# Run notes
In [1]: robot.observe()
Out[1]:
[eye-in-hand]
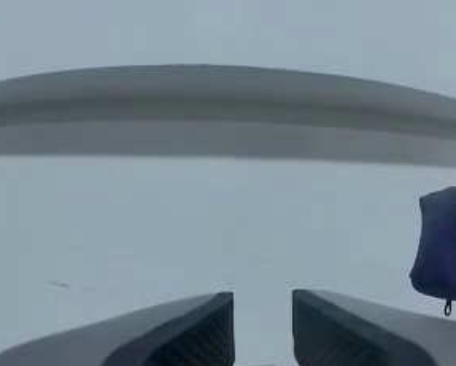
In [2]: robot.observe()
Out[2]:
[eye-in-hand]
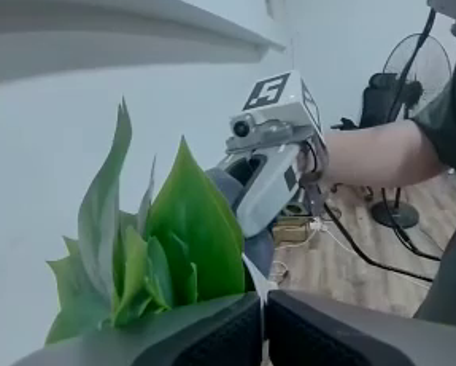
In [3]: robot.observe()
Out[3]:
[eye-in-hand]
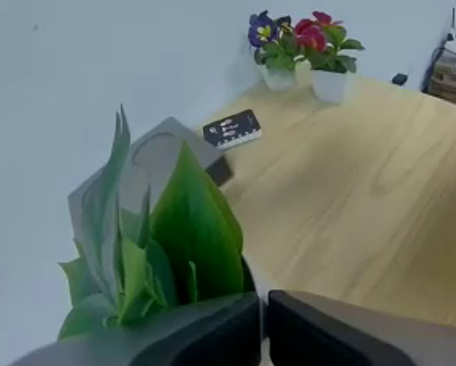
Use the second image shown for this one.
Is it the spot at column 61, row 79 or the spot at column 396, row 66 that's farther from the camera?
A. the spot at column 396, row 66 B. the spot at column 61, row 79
A

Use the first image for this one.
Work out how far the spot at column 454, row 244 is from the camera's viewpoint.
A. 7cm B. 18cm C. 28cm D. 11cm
B

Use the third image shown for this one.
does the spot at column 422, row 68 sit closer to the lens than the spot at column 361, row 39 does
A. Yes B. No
B

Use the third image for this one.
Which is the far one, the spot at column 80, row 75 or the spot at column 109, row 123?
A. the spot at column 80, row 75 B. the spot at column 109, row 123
B

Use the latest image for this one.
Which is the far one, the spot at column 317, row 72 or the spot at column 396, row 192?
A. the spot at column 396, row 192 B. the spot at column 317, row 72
B

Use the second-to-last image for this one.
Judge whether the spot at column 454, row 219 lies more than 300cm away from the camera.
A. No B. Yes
A

